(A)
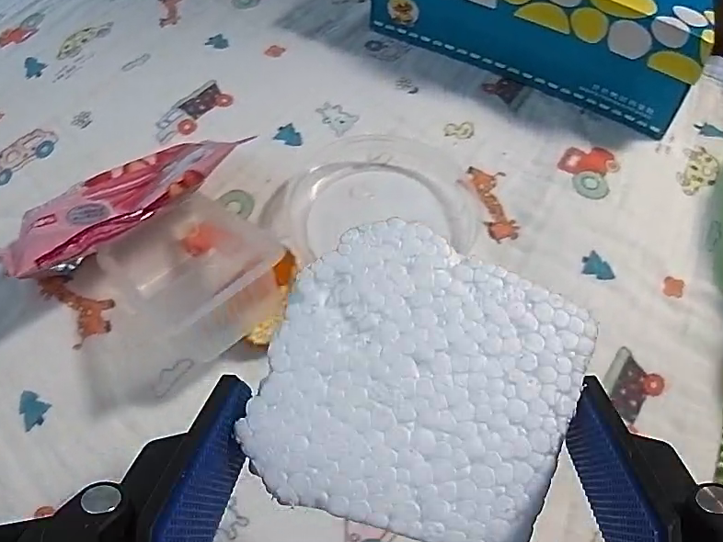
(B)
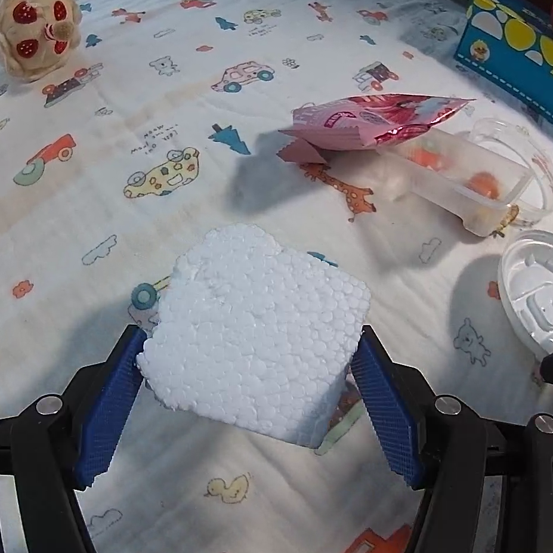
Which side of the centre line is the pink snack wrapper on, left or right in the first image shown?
Left

